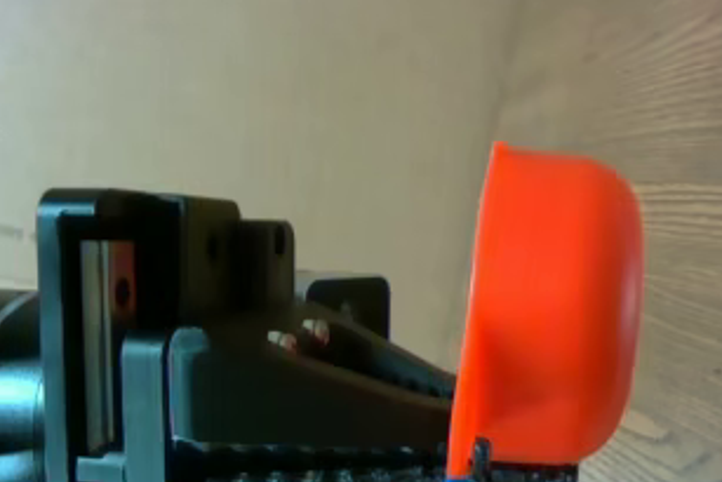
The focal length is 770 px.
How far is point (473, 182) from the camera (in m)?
0.915
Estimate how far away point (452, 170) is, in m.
0.902
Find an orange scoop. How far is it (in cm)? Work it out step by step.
Position in the image: (556, 283)
Endpoints: (533, 461), (574, 158)
Size in the image = sqrt((574 - 533)**2 + (461 - 158)**2) = 306 px
Physical size ~ 5.4 cm
Depth = focal length * physical size / size in the image = 770 * 5.4 / 306 = 13.6 cm
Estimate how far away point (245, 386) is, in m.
0.138
